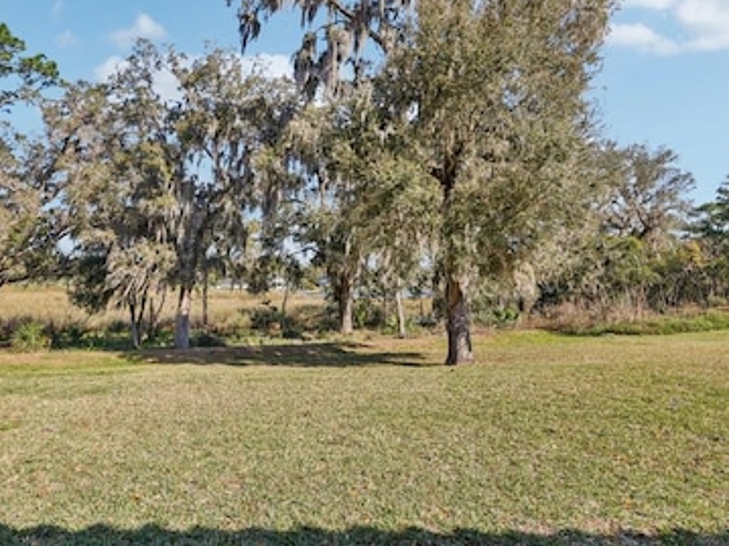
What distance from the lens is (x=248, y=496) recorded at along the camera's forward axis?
3.88m

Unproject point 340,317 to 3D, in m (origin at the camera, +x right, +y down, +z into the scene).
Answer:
(-0.82, 1.44, 19.14)

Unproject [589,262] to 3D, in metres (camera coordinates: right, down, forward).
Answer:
(6.97, -0.31, 18.98)

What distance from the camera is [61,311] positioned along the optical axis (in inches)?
770

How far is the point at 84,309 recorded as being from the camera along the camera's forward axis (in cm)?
1774

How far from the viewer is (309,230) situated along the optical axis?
52.1ft

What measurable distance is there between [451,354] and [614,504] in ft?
24.0

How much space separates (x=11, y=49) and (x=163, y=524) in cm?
1766

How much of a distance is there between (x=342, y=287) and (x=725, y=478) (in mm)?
14393

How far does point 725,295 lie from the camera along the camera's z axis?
80.8 ft

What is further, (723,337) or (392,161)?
(723,337)

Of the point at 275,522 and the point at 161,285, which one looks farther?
the point at 161,285

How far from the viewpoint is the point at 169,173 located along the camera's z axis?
1571 cm

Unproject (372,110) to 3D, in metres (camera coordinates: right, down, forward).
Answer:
(0.12, -2.74, 10.18)

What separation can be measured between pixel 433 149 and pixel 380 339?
789cm

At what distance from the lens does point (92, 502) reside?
375 centimetres

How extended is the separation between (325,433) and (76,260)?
47.0 ft

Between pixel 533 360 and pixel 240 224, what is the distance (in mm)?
8855

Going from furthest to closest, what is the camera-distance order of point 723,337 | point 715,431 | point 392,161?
point 723,337 → point 392,161 → point 715,431

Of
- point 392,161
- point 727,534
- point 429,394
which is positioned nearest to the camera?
point 727,534

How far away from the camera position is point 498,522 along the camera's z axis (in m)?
3.54

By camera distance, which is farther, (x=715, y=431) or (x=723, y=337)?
(x=723, y=337)

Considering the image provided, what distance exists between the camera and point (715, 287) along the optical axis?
81.7 ft
